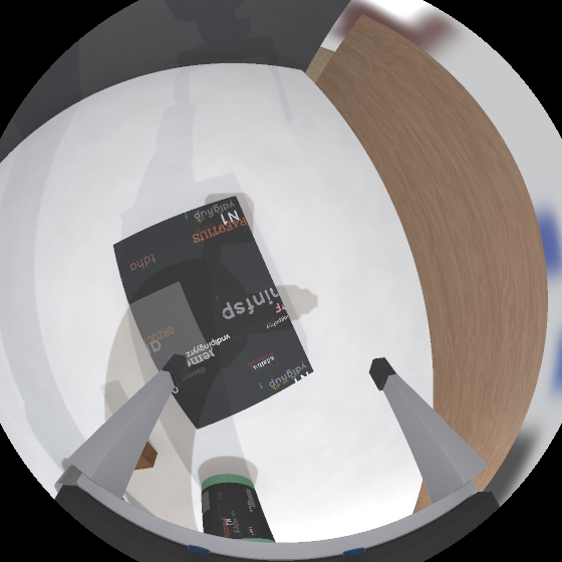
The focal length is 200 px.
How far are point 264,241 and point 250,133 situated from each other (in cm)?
15.4

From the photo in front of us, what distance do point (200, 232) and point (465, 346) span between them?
46.8 centimetres

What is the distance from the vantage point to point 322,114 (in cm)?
25.2

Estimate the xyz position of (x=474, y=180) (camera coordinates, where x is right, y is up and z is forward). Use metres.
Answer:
(0.292, 0.153, 0.163)

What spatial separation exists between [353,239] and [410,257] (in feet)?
0.41

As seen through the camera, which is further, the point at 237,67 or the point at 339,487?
the point at 237,67

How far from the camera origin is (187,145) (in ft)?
0.57

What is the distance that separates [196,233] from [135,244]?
2.27 inches

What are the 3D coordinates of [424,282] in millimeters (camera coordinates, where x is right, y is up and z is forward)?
(287, -3, 320)

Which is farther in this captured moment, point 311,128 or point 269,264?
point 311,128

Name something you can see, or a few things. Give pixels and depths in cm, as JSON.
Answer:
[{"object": "book", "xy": [211, 310], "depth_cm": 15.3}]

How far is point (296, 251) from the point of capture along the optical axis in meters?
0.20

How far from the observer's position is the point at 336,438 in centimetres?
18.8

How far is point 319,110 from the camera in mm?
253

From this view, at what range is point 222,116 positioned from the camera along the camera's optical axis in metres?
0.19

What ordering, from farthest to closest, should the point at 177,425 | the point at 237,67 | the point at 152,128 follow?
the point at 237,67 → the point at 152,128 → the point at 177,425

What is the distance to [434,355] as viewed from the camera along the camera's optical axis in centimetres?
32.1

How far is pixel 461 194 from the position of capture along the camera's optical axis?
0.638ft
